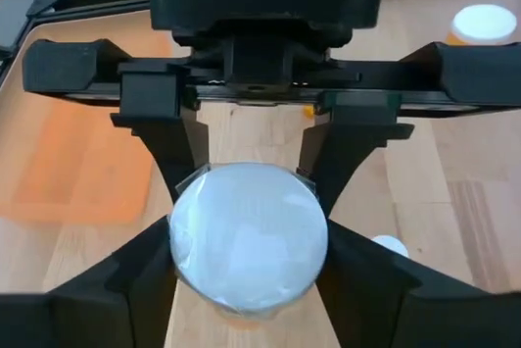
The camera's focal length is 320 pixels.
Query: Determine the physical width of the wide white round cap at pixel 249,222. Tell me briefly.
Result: Approximately 4.3 centimeters.
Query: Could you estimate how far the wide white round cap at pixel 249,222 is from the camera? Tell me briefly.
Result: The wide white round cap at pixel 249,222 sits about 8.8 centimeters away.
